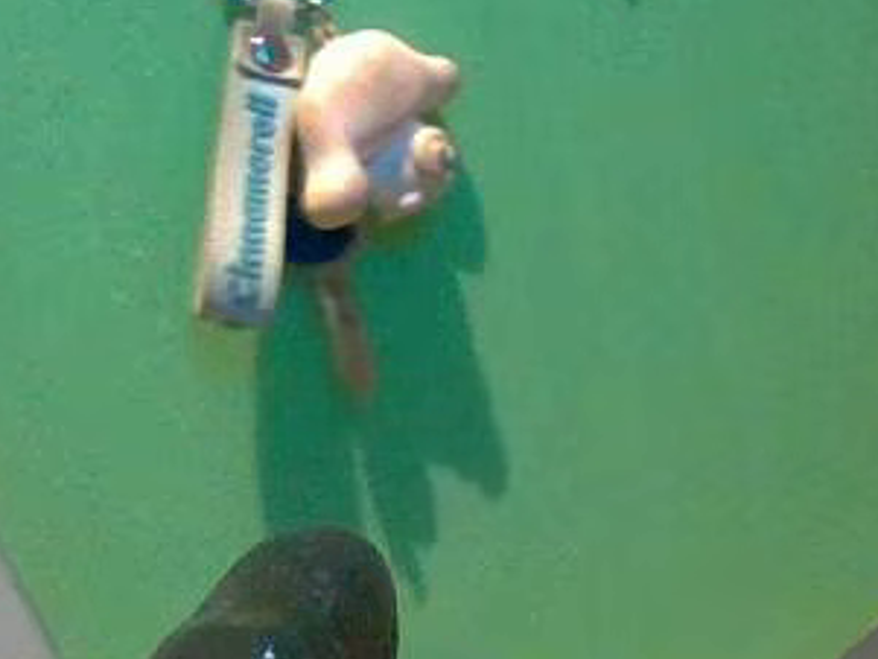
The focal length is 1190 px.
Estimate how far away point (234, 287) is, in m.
0.233
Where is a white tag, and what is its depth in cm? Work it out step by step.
Position in the image: (243, 234)
Edge pixels: (215, 154), (288, 164)
Apparent size = sqrt((288 - 215)^2 + (164 - 154)^2) = 74 px
True size: about 1.4 cm
Depth = focal length * true size / apparent size = 1190 * 1.4 / 74 = 22.5 cm
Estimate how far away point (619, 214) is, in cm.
32.8
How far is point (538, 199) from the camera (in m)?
0.309
